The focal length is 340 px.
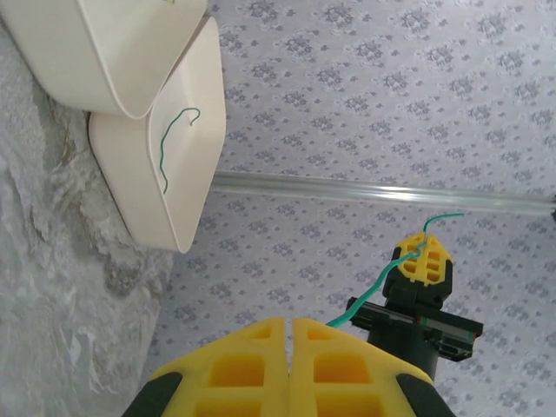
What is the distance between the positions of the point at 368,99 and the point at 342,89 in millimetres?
60

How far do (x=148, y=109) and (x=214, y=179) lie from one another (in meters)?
0.56

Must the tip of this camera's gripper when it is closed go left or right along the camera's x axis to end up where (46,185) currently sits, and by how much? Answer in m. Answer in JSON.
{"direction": "left", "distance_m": 0.225}

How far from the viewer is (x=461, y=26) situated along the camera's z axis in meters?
0.58

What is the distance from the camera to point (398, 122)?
748 mm

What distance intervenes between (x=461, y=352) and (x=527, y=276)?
0.68 metres

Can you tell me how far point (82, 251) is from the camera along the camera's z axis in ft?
1.26

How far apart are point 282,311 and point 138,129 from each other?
503 millimetres

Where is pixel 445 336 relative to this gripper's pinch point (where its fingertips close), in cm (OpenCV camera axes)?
(12.4, 6.3, 16.6)

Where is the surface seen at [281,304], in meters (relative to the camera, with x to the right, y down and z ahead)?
(-0.001, 0.206, 0.737)

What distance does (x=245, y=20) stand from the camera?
59.3 cm

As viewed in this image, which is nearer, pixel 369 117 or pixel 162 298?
pixel 162 298

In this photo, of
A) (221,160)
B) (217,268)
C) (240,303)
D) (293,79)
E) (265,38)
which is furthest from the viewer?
(221,160)

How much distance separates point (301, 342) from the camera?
0.248 feet

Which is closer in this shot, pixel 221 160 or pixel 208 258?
pixel 208 258

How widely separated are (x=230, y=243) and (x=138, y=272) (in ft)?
0.99

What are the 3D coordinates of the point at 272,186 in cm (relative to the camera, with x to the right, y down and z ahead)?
(-2.6, -6.0, 91.0)

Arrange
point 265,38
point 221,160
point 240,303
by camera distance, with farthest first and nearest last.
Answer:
point 221,160 > point 240,303 > point 265,38

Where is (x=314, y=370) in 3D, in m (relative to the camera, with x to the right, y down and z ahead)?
(0.006, 0.033, 0.069)

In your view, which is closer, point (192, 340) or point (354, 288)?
point (192, 340)

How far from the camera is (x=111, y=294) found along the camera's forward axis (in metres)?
0.46

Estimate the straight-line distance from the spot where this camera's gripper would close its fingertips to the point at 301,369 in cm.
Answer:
2.8

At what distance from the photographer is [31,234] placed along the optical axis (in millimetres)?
306

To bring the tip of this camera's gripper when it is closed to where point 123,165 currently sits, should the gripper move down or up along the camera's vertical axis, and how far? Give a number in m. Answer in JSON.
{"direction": "up", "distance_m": 0.085}

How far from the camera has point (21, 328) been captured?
30.1 cm

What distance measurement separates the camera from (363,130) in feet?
2.53

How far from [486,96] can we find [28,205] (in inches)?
30.52
